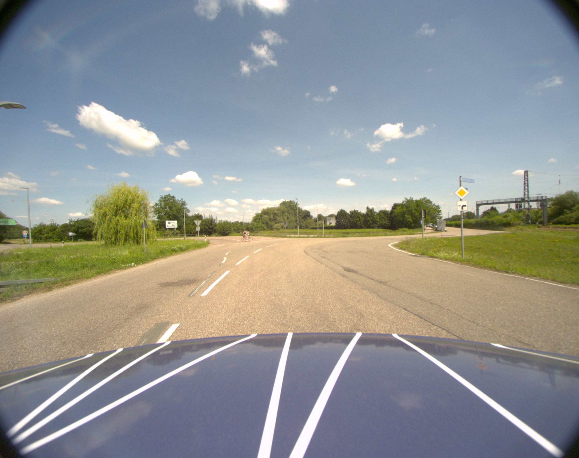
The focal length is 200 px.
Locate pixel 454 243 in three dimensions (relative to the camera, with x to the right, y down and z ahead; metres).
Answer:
(12.34, 0.91, 15.36)

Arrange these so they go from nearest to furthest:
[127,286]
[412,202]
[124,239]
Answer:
[127,286]
[124,239]
[412,202]

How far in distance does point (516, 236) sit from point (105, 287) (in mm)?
32905

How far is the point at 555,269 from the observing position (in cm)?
681

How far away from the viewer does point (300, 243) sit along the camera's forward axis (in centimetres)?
1932

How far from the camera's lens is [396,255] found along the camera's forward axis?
1028 centimetres

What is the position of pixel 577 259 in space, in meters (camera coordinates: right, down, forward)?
(12.20, 1.20, 8.65)

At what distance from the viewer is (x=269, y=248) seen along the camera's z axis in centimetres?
1730

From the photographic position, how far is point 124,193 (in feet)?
92.8

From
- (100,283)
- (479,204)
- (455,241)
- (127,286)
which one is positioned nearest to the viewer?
(127,286)

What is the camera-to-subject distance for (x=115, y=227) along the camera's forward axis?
27.4 metres

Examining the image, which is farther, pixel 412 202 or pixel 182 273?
pixel 412 202

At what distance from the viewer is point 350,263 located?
8497 mm

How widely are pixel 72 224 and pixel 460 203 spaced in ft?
293

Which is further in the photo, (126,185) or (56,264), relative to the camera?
(126,185)

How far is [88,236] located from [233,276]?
262 ft

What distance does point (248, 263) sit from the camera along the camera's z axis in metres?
10.2

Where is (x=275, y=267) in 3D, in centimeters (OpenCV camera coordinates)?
(-66, 155, 875)

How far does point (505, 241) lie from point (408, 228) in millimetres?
37912

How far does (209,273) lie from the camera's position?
8.36 m

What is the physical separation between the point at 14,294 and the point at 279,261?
842 cm

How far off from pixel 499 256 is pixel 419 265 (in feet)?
16.7

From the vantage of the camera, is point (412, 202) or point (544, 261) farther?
point (412, 202)
